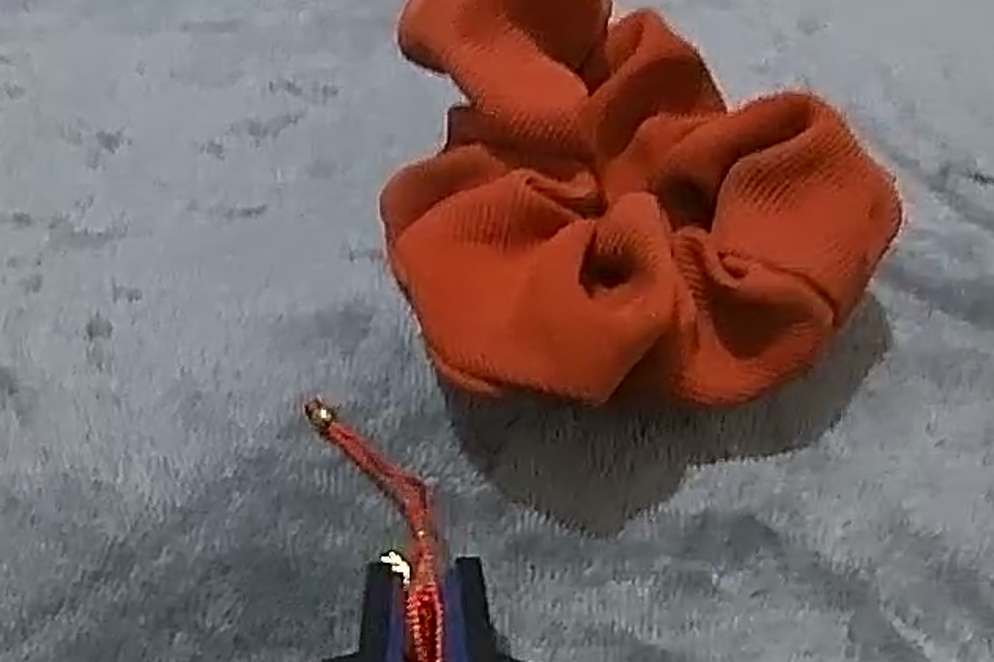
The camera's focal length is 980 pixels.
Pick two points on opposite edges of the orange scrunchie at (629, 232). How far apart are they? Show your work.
Real span ~ 8.2 cm
Opposite edges: (397, 41), (796, 379)
Span in pixels = sqrt((796 - 397)**2 + (379 - 41)**2) = 523 px
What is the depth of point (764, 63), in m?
0.218
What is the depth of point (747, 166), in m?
0.140
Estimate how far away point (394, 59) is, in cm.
22.5
